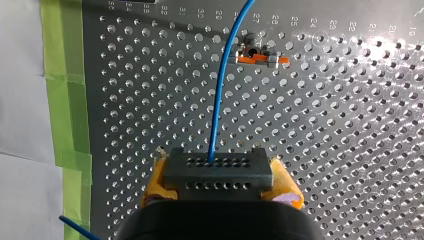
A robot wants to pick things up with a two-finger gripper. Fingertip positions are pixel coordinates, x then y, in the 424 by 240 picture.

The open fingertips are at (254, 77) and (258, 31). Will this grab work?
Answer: Yes

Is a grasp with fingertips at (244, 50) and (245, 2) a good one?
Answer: No

